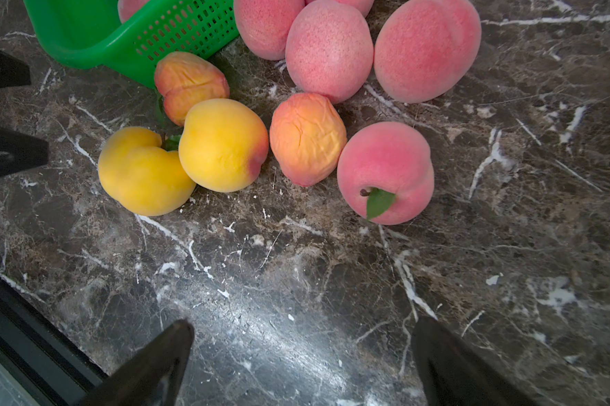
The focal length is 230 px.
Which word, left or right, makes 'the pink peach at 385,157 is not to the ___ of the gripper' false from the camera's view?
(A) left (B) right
B
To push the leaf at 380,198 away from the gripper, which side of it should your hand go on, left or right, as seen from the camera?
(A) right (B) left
B
